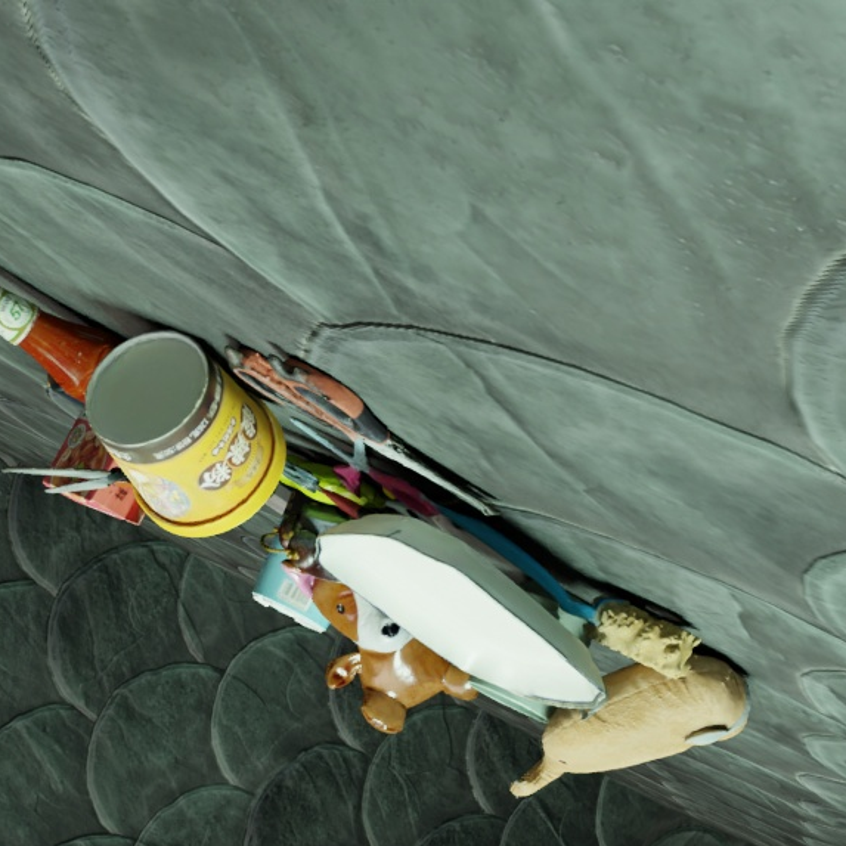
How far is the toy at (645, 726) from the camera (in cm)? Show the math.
Edges: (512, 784), (748, 717)
Actual size across the view ~ 20.7 cm
Size in pixels = sqrt((748 - 512)**2 + (784 - 717)**2) = 245 px
Focal length ~ 1350 px
Depth = focal length * actual size / size in pixels = 1350 * 20.7 / 245 = 114.1 cm
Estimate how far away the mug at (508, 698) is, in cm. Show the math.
Edges: (559, 607), (504, 707)
Actual size across the view ~ 9.9 cm
Size in pixels = sqrt((559 - 504)**2 + (707 - 607)**2) = 114 px
Depth = focal length * actual size / size in pixels = 1350 * 9.9 / 114 = 117.2 cm
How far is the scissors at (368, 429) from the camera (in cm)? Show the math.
Edges: (227, 361), (498, 512)
Actual size across the view ~ 20.4 cm
Size in pixels = sqrt((498 - 227)**2 + (512 - 361)**2) = 310 px
Depth = focal length * actual size / size in pixels = 1350 * 20.4 / 310 = 88.8 cm
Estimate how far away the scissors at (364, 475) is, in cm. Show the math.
Edges: (290, 458), (438, 511)
Actual size across the view ~ 11.8 cm
Size in pixels = sqrt((438 - 290)**2 + (511 - 458)**2) = 157 px
Depth = focal length * actual size / size in pixels = 1350 * 11.8 / 157 = 101.5 cm
